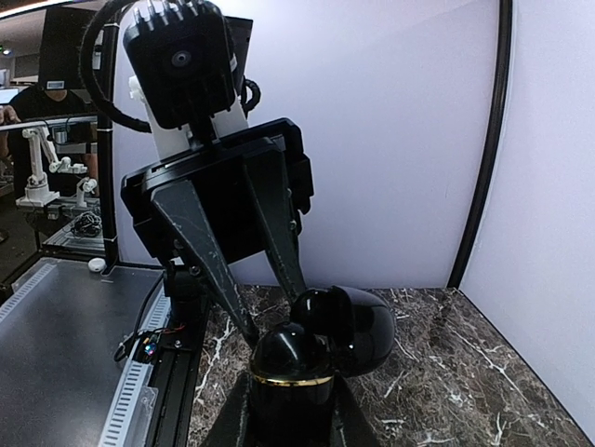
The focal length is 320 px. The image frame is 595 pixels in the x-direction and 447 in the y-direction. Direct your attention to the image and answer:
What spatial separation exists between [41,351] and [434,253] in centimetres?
102.7

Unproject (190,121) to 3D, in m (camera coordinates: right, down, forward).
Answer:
(-0.042, -0.043, 0.125)

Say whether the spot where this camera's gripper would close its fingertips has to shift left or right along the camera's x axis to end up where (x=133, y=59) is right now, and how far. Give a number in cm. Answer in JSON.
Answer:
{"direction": "left", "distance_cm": 5.4}

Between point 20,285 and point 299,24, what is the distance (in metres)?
0.94

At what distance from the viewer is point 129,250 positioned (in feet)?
2.59

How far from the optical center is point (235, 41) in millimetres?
183

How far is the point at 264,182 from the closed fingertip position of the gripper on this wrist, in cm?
8.4

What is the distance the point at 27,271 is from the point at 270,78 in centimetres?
81.5

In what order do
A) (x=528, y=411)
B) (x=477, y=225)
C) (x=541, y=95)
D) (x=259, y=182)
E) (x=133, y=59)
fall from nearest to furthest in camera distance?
(x=133, y=59) < (x=259, y=182) < (x=528, y=411) < (x=541, y=95) < (x=477, y=225)

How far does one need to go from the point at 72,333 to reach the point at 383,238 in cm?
79.7

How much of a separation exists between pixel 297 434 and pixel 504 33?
102.8cm

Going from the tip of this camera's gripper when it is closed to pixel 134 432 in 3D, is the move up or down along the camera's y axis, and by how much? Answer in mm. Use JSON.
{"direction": "down", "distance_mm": 246}

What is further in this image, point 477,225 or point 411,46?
point 477,225

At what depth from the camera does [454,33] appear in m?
0.67

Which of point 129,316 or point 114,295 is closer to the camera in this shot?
point 129,316

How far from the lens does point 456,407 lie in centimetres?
45.0

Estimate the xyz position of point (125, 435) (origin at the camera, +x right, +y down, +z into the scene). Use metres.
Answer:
(-0.232, 0.300, 0.344)

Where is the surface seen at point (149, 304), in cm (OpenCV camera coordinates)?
(-31.2, 17.8, 65.2)

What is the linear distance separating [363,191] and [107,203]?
658 millimetres

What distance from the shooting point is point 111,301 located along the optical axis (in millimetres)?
635

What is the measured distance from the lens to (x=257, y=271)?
819 millimetres

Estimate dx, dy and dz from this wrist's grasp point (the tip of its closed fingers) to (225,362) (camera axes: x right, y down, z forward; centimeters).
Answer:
(-11.4, 19.6, 43.5)

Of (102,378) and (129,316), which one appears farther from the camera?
(129,316)

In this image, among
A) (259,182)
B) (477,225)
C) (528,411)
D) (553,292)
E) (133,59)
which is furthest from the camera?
(477,225)

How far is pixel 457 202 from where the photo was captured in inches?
33.29

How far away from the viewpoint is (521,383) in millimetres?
489

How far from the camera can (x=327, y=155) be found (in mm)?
758
